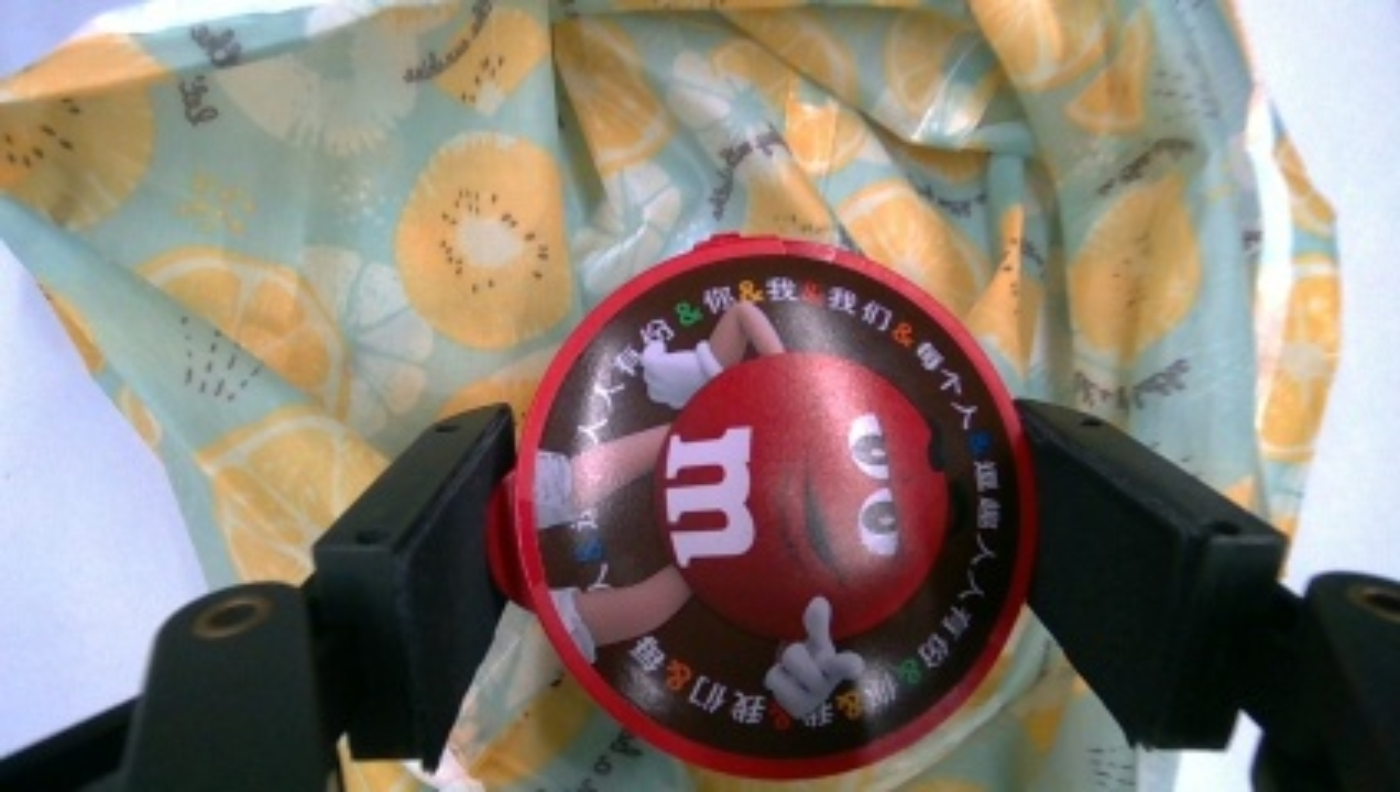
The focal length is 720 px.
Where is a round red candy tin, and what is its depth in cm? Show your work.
Location: (774, 506)
Edges: (516, 508), (1031, 508)
Size in pixels = 1031 - 516 = 515 px
Actual size ≈ 6.2 cm
Depth = focal length * actual size / size in pixels = 720 * 6.2 / 515 = 8.7 cm
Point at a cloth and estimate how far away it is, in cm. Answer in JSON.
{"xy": [338, 193], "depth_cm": 15.9}
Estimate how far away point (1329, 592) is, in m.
0.06
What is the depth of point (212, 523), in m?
0.12
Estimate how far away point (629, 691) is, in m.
0.08
